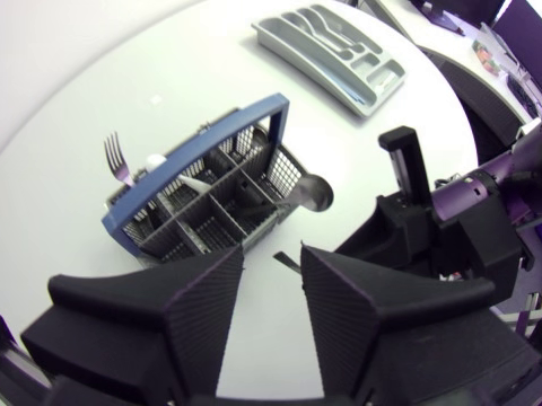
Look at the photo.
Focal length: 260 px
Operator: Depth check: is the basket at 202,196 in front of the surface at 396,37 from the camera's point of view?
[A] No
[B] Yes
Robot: [B] Yes
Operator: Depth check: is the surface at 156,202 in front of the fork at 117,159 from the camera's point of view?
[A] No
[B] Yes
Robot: [A] No
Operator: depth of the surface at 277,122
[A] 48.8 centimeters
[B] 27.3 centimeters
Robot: [B] 27.3 centimeters
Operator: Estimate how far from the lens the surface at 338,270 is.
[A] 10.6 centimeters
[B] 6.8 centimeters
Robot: [B] 6.8 centimeters
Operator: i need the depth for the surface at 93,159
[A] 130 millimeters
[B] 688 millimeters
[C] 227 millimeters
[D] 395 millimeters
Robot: [D] 395 millimeters
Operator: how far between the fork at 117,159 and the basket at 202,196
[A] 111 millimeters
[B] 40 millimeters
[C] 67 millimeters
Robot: [A] 111 millimeters
